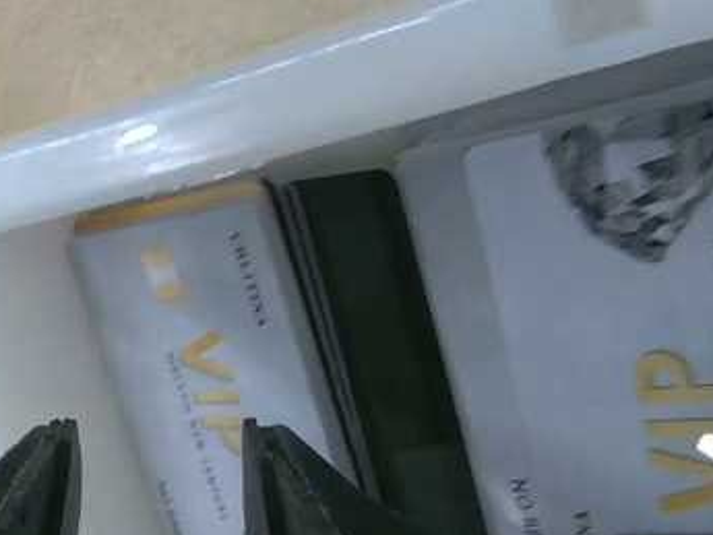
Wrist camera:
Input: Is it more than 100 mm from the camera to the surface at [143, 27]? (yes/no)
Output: yes
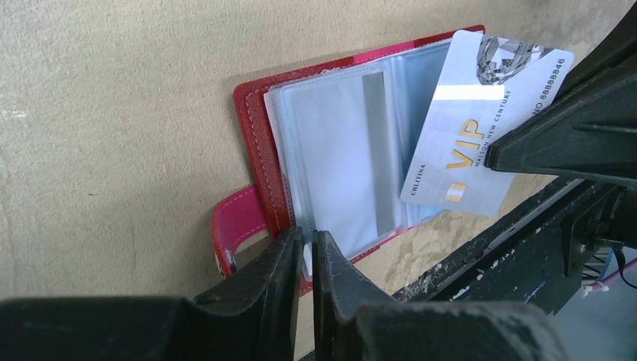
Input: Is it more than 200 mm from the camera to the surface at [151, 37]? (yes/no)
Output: no
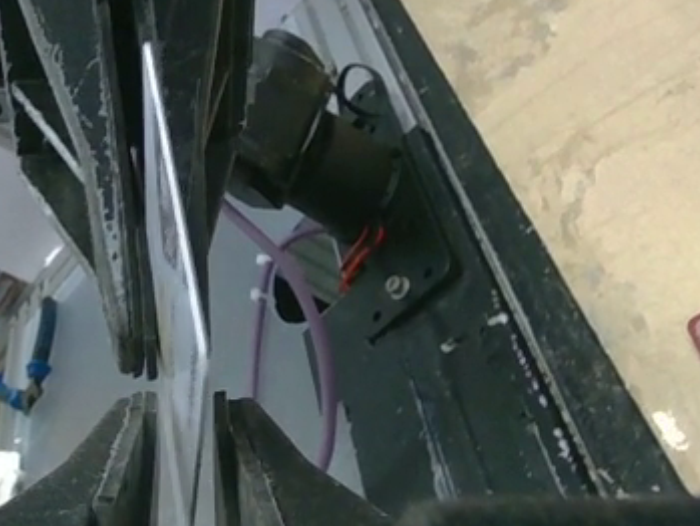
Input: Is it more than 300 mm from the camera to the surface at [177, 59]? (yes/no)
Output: no
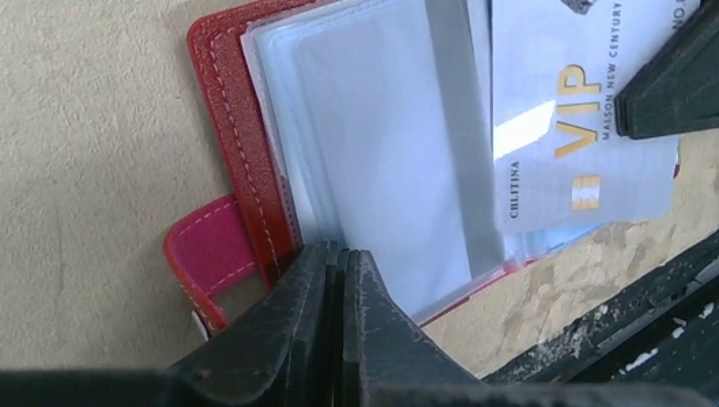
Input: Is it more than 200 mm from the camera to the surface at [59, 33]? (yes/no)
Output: no
